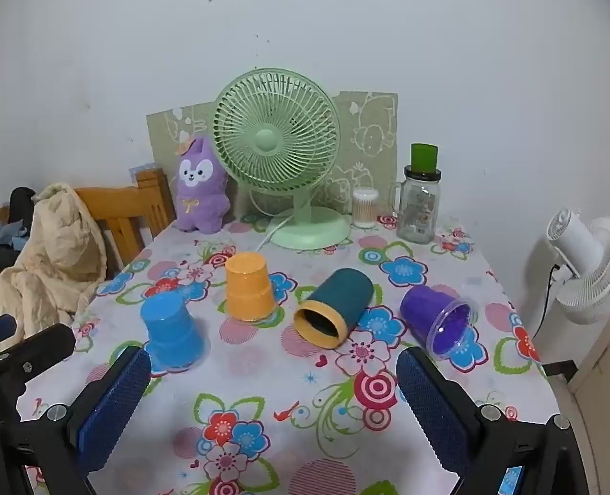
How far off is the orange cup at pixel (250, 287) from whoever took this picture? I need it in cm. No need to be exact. approximately 36 cm
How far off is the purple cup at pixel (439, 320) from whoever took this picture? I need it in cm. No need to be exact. approximately 29 cm
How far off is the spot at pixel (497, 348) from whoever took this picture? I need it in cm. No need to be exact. approximately 31 cm
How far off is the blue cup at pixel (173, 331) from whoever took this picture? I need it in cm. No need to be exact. approximately 29 cm
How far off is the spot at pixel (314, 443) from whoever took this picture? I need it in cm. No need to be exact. approximately 23 cm
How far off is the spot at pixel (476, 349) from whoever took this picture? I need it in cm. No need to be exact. approximately 32 cm
